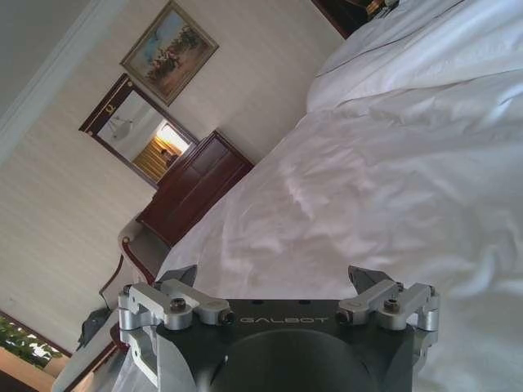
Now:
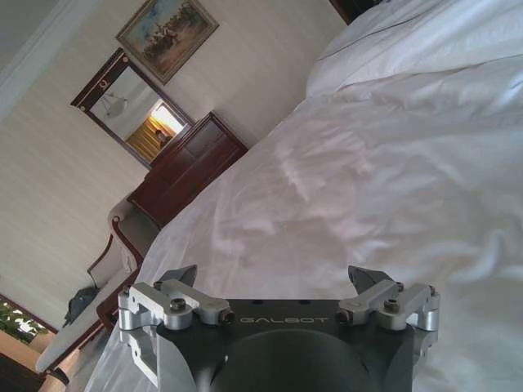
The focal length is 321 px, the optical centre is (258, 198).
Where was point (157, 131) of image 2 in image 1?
[163, 150]
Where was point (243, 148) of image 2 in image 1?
[249, 164]
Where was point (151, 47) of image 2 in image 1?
[154, 71]
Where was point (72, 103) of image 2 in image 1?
[80, 128]
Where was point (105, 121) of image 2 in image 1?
[111, 143]
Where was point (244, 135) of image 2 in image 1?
[249, 152]
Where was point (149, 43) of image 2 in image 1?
[152, 67]
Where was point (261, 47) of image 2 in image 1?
[261, 65]
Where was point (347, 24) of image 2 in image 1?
[344, 38]
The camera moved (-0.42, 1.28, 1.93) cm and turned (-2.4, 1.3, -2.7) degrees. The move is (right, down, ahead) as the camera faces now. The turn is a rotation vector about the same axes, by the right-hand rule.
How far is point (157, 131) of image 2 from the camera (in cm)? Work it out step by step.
In image 1: (163, 150)
Lens distortion: small
Without the rotation = (163, 150) rotated by (2.4, -1.3, 2.7) degrees = (157, 131)
Parallax in x = 157 - 157 = 0 px, too small to triangulate
Depth ~ 330.3 cm
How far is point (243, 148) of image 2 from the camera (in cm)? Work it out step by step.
In image 1: (249, 164)
Lens distortion: small
Without the rotation = (249, 164) rotated by (2.4, -1.3, 2.7) degrees = (244, 150)
Parallax in y = 150 - 148 = 2 px, too small to triangulate
Depth ~ 300.0 cm
